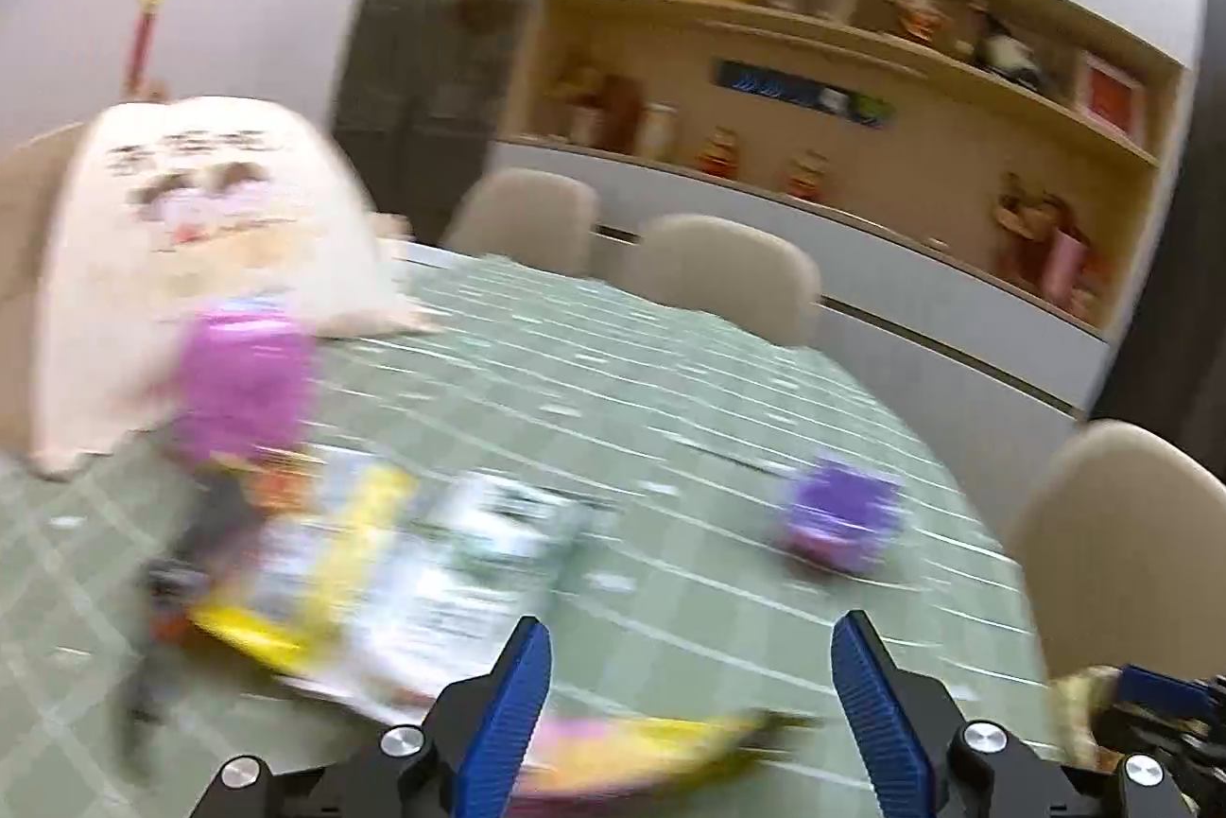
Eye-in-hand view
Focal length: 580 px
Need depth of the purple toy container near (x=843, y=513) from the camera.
34.6 cm.
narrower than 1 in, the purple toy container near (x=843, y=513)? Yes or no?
No.
